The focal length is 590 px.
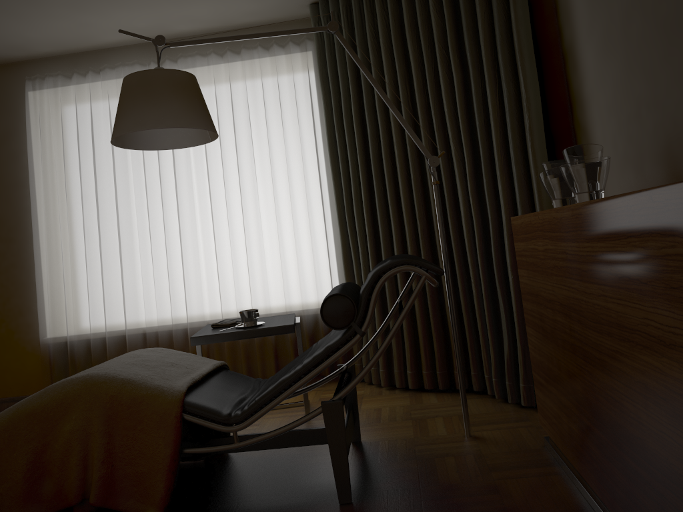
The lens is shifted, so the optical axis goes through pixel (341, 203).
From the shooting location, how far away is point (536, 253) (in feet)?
6.57

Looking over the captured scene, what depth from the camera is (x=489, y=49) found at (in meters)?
2.91

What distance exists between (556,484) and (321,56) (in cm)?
282

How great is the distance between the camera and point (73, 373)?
13.1 ft

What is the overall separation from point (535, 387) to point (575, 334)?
711mm

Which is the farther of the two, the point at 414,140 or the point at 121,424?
the point at 414,140

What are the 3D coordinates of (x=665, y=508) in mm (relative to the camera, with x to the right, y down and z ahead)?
(657, 620, 1195)

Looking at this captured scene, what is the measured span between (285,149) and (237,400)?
204cm

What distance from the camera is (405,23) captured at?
3.30m

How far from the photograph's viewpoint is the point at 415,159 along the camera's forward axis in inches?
131

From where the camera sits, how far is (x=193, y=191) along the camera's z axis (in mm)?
4020

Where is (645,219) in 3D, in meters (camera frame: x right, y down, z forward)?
(0.58, 0.03, 1.12)

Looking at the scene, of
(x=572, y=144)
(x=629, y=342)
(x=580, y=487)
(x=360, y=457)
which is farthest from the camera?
(x=572, y=144)

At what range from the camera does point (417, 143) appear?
2.59 m

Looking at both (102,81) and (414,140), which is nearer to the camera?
(414,140)

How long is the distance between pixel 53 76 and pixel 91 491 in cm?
305

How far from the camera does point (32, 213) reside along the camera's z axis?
13.4ft

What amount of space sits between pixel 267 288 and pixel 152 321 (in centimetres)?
82

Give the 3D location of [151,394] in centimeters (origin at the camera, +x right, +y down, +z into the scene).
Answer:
(-67, 68, 208)

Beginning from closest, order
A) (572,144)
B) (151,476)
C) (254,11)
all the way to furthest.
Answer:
(151,476), (572,144), (254,11)

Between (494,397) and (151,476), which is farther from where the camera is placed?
(494,397)

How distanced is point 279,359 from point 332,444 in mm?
1959

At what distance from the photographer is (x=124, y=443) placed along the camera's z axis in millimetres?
2060
